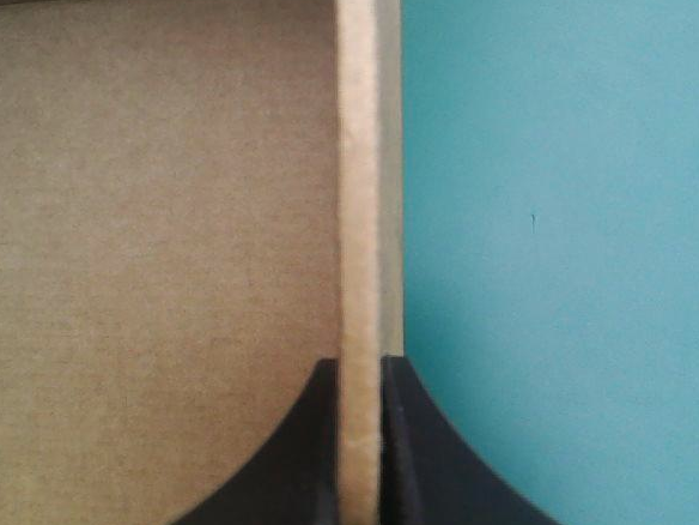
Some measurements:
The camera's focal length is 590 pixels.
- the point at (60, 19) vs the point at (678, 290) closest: the point at (60, 19)
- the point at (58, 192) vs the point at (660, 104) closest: the point at (58, 192)
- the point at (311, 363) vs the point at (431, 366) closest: the point at (311, 363)
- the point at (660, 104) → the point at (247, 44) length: 29.4 cm
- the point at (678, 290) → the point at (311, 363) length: 25.0 cm
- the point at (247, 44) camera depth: 17.2 cm
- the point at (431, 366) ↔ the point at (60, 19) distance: 25.7 cm
